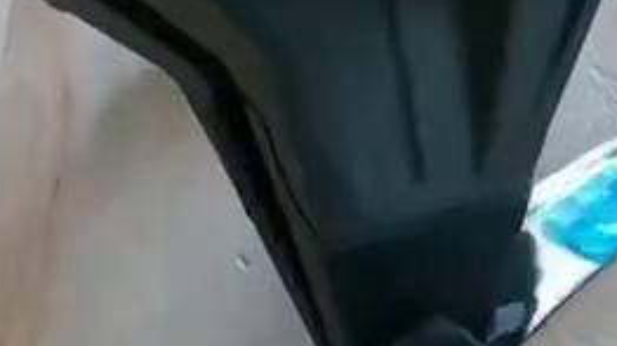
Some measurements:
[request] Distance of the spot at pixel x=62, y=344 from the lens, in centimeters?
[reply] 14
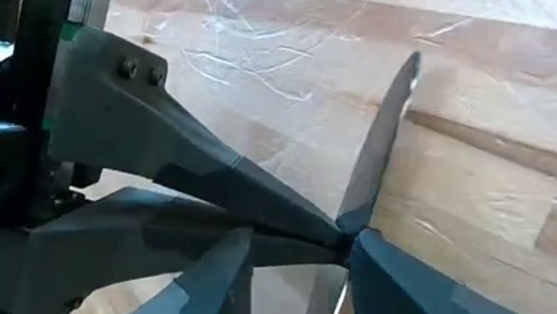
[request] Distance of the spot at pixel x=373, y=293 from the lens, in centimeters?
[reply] 8
